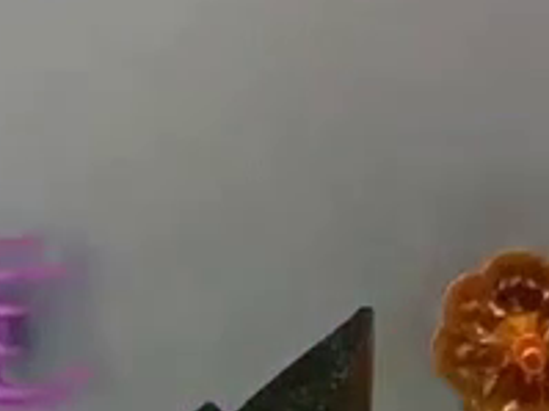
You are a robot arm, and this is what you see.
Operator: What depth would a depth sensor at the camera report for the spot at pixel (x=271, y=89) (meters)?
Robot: 0.123 m
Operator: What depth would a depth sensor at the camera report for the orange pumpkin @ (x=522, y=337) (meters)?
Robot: 0.111 m
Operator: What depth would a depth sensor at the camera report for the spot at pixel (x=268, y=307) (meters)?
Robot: 0.126 m
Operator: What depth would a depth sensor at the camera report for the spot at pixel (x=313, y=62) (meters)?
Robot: 0.122 m
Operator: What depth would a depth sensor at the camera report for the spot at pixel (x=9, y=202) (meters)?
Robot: 0.132 m
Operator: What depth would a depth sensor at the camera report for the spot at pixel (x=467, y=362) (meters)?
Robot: 0.113 m
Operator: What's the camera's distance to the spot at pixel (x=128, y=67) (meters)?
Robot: 0.127 m
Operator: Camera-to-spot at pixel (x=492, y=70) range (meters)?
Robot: 0.117 m
